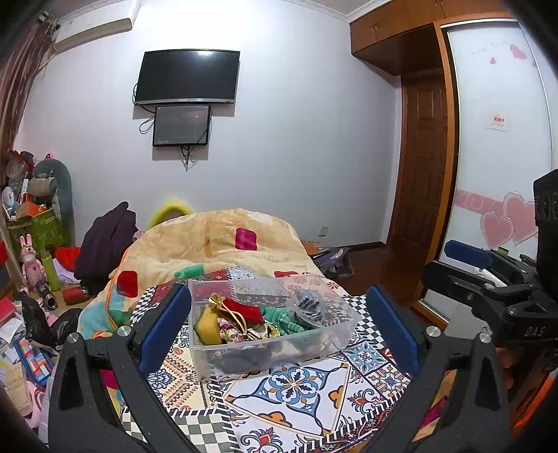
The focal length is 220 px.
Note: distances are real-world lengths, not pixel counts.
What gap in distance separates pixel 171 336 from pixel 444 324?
4.905 ft

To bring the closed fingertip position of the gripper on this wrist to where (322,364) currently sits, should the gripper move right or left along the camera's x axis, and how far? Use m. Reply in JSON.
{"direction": "right", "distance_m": 0.068}

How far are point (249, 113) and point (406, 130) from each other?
1650 millimetres

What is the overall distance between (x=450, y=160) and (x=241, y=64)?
1.583 m

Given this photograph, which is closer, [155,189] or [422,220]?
[155,189]

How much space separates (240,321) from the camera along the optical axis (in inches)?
10.32

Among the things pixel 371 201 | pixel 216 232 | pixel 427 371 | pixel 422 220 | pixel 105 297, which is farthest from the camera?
pixel 371 201

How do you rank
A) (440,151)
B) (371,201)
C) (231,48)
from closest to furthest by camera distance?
(231,48)
(440,151)
(371,201)

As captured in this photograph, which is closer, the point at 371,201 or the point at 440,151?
the point at 440,151

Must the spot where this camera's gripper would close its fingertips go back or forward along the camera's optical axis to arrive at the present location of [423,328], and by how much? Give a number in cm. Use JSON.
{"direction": "back", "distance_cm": 6.5}

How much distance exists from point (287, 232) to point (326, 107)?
51.43 inches

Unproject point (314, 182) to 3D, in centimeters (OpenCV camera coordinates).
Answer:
(29.5, -36.2, 179.4)

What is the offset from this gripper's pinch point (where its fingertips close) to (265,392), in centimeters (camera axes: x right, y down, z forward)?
(-1.9, 19.1, 9.4)

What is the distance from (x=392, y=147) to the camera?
2.017m

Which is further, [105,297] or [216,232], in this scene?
[216,232]

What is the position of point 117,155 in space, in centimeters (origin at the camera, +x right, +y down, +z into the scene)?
(-117.0, -50.2, 116.1)

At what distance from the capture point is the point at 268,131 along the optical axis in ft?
4.998

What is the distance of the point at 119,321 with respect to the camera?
1.349ft

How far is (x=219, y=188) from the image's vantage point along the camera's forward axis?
153.2cm

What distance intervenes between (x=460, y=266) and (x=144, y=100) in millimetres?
2237

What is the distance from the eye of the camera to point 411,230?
1.883m

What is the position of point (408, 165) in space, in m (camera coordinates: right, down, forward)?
(1.345, -0.620, 1.885)

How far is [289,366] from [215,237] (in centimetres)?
57.0

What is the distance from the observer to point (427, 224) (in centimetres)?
168.2

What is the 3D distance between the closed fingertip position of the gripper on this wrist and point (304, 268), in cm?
65.7

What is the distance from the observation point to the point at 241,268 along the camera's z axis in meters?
0.600

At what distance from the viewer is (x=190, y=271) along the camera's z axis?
1.891 feet
